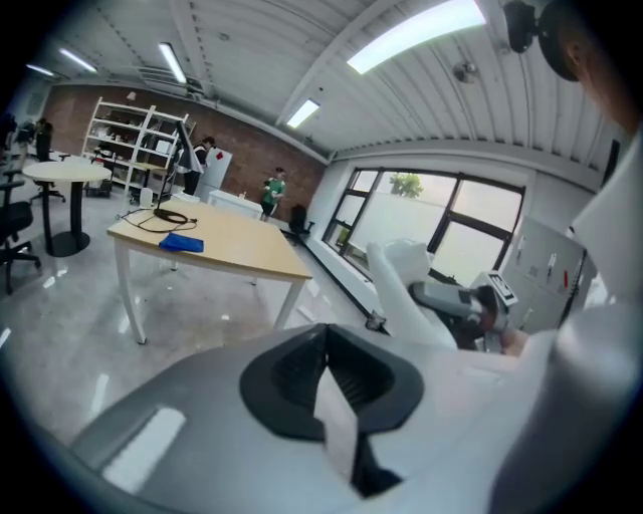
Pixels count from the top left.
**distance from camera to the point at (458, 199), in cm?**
149.6 centimeters

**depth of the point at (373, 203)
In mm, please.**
2751 millimeters

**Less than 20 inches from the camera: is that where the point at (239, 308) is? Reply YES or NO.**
NO

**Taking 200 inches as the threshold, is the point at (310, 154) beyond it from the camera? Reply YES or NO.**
NO

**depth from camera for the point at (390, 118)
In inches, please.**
61.6 inches

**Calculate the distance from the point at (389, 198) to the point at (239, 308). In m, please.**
2.709 meters

